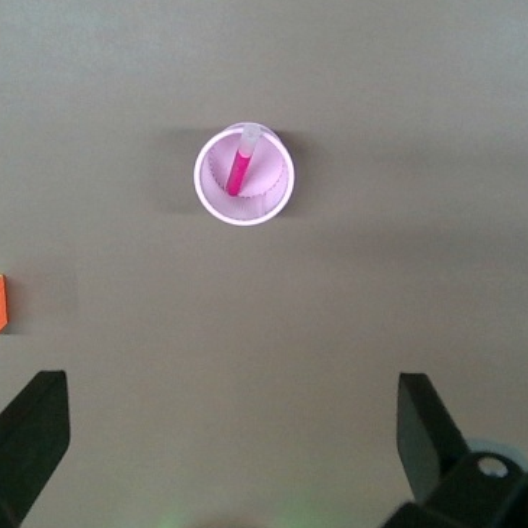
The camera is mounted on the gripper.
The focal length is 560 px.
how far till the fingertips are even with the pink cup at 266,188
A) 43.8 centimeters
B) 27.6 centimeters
A
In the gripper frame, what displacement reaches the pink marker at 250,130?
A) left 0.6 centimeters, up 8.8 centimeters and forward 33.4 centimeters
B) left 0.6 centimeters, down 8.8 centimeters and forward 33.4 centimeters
A
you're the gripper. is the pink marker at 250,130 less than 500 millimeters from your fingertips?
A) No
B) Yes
B
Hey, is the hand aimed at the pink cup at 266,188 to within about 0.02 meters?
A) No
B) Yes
A
